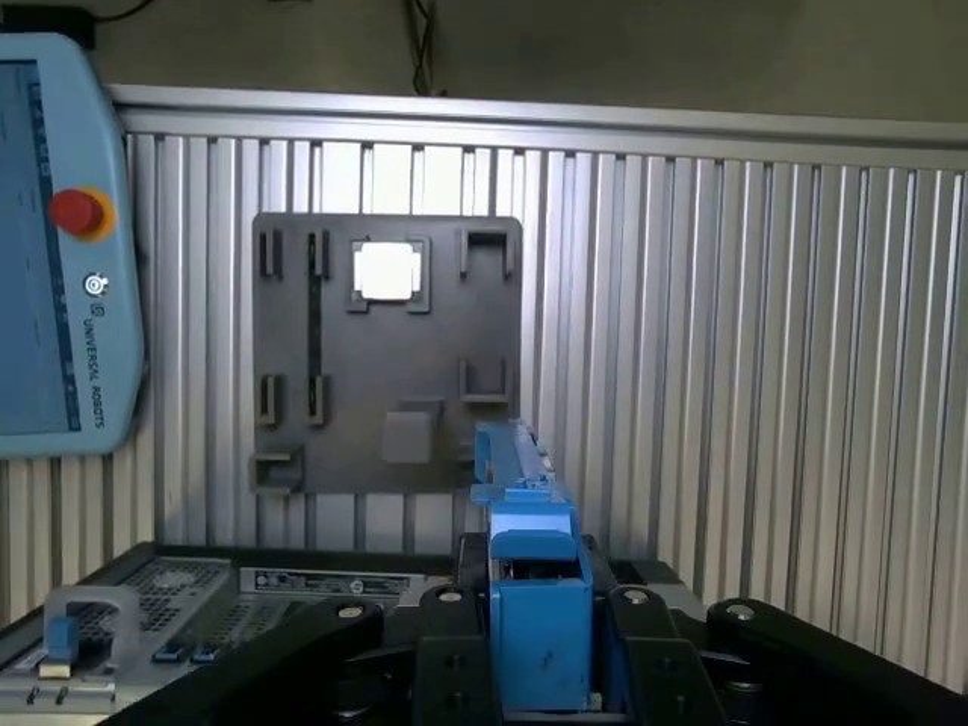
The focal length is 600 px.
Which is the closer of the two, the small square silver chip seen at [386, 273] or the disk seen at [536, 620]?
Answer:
disk
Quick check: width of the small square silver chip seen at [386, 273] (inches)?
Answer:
1.9
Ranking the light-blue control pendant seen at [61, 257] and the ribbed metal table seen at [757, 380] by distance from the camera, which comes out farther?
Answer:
ribbed metal table
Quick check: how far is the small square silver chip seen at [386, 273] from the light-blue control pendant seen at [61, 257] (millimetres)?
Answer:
228
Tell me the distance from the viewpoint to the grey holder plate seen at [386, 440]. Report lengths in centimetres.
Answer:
32.8
